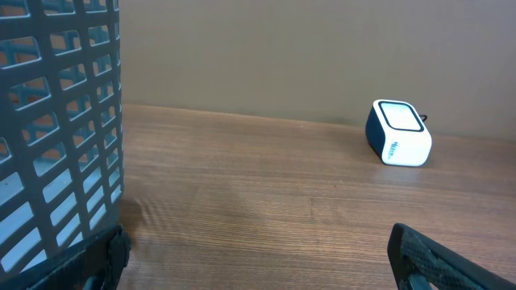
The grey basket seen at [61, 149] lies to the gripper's left.
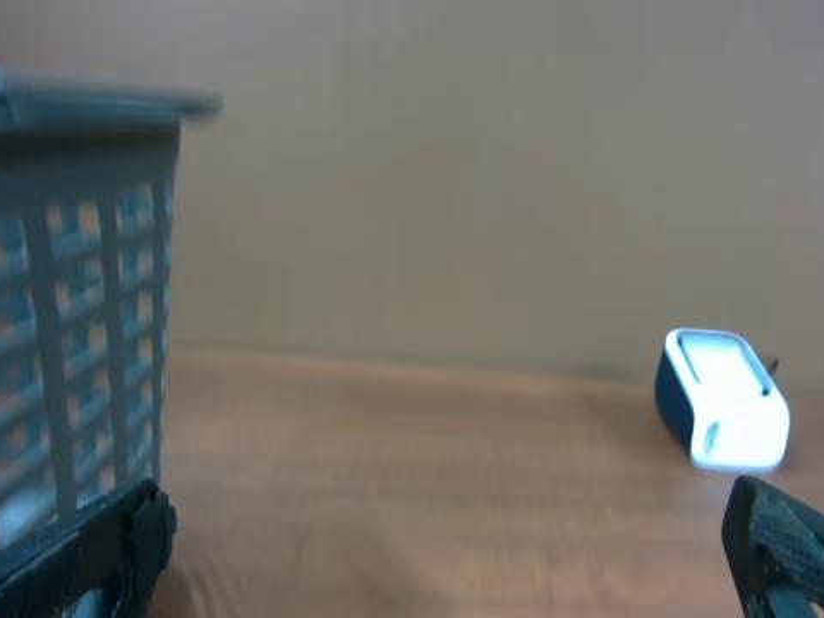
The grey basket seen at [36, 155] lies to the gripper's left.
